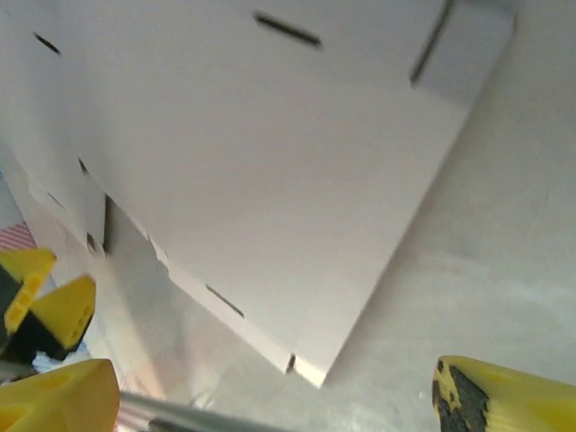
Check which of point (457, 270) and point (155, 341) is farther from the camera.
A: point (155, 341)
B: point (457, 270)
A
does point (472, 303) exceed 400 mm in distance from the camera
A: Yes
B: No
B
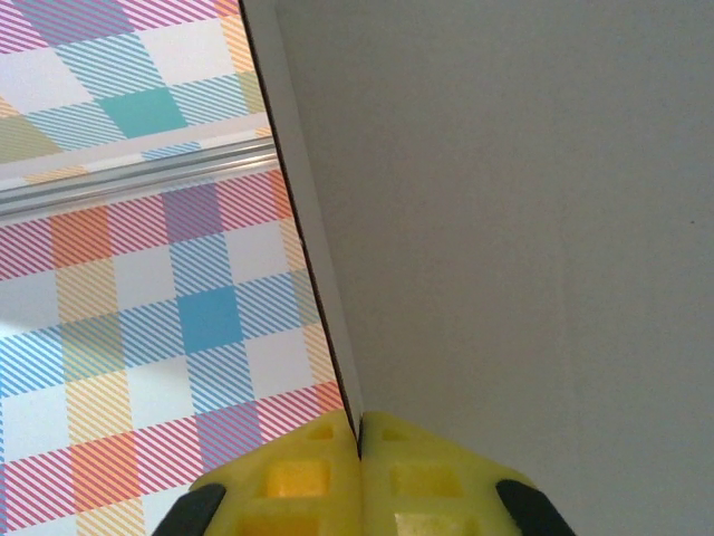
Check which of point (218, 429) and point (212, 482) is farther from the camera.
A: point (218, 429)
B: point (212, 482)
A
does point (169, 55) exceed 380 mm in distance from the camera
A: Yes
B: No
A
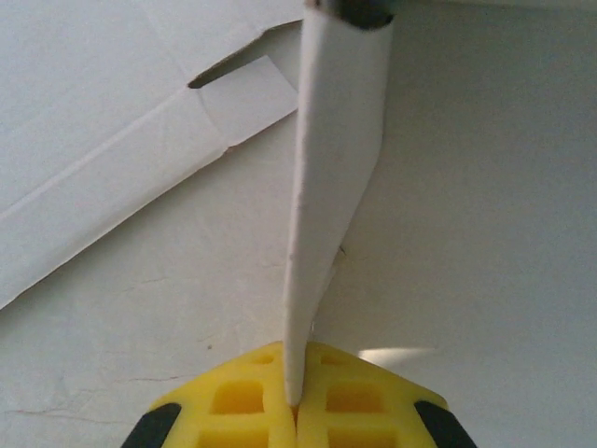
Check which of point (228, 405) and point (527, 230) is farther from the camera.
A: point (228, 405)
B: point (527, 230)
B
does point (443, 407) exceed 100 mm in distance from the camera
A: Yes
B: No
B
